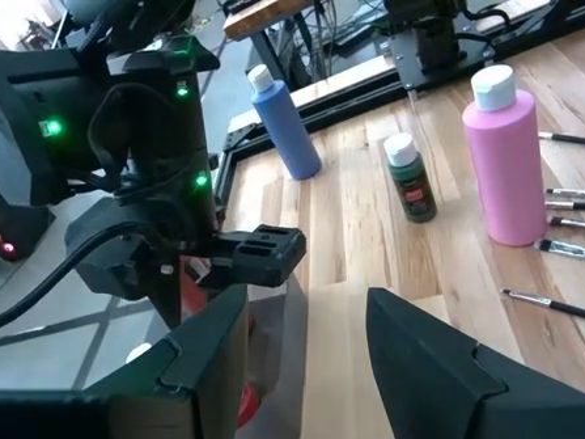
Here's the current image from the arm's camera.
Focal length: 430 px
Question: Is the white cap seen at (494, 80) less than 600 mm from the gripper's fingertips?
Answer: yes

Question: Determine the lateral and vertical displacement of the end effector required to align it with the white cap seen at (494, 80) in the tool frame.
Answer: right by 148 mm, up by 60 mm

